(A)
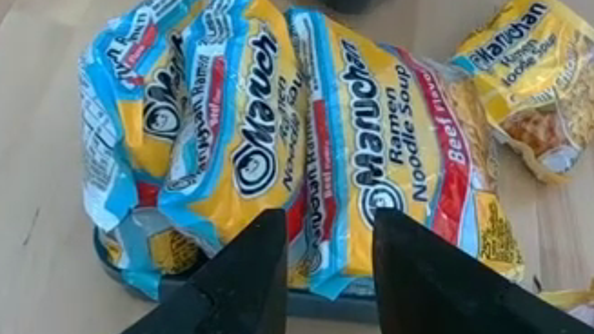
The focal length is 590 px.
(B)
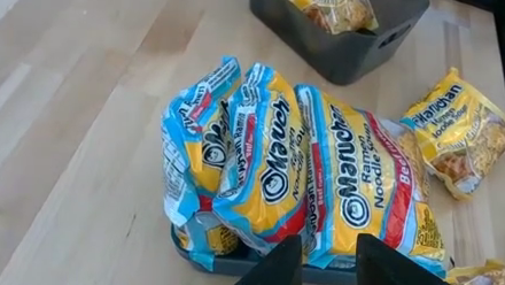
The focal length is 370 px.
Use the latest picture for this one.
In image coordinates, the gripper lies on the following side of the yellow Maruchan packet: left.
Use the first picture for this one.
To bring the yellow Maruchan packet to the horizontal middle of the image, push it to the left.
